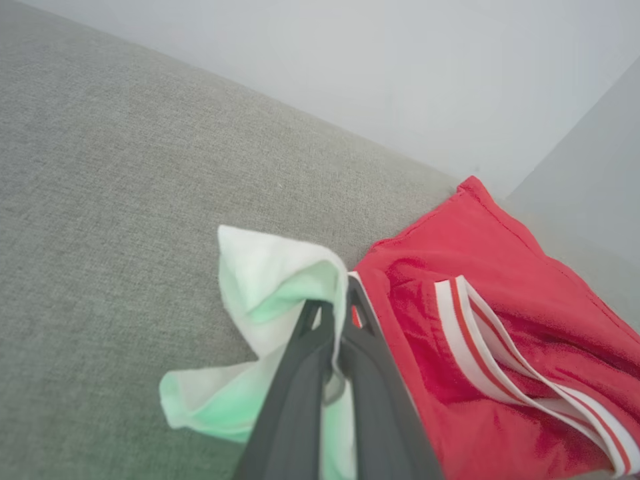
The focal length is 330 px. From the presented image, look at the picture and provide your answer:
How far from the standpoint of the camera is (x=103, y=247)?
15.4cm

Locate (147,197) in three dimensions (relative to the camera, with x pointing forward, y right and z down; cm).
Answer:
(18.1, -9.2, -2.3)

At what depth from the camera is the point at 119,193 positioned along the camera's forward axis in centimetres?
17.6

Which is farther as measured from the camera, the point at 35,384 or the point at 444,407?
the point at 444,407

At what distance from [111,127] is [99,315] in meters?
0.128

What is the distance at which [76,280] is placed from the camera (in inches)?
5.55

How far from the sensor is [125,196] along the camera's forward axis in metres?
0.175

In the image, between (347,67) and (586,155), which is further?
(586,155)

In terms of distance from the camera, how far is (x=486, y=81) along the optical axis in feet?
1.633

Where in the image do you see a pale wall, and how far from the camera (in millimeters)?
(449, 79), 496 millimeters

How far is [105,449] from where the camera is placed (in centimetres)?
11.3

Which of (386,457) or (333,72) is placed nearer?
(386,457)

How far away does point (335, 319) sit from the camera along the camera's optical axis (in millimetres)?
82

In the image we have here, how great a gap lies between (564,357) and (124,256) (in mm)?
245

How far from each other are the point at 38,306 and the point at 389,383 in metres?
0.138

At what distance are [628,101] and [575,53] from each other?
0.543 ft

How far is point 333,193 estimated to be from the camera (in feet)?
0.807

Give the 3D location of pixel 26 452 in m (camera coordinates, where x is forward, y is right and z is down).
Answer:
(0.105, -0.092, 0.067)
